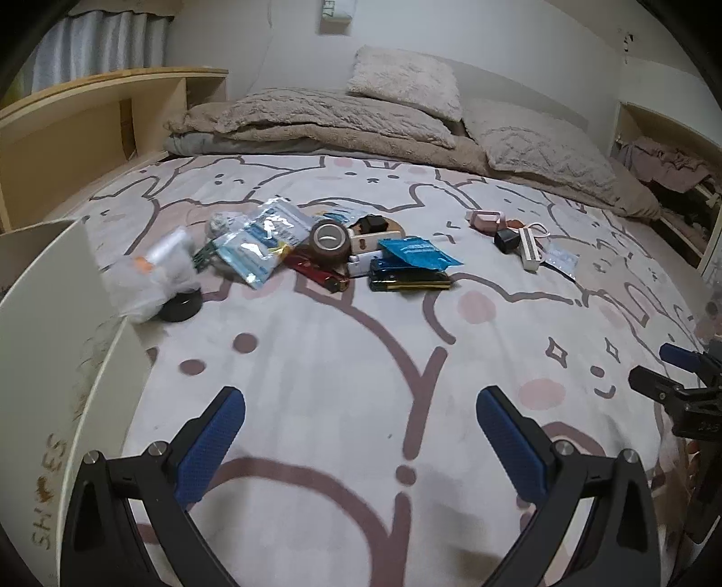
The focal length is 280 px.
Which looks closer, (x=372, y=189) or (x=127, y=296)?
(x=127, y=296)

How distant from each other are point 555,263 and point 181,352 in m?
0.45

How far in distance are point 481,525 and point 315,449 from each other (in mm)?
104

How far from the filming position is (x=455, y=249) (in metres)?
0.32

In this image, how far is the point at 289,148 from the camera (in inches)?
24.80

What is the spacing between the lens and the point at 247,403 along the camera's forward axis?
15.5 cm

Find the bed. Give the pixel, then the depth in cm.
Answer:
[343,361], 18.9 cm

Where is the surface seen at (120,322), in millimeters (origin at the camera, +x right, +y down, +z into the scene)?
(-145, 8, 123)

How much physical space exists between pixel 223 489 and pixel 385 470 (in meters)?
0.09

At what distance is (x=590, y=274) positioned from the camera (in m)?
0.32

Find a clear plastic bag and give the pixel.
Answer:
(167, 267)

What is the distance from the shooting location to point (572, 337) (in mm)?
217

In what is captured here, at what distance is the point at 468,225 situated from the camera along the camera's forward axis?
1.239 feet

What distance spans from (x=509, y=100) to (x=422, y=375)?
4.252 feet

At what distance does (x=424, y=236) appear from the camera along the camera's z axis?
342 millimetres

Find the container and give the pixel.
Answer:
(54, 325)

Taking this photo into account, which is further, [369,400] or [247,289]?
[247,289]

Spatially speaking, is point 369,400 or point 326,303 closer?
point 369,400

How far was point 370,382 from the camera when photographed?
7.01 inches

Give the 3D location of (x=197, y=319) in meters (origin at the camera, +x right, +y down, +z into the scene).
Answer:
(-0.136, 0.007, 0.207)

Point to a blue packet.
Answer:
[417, 255]
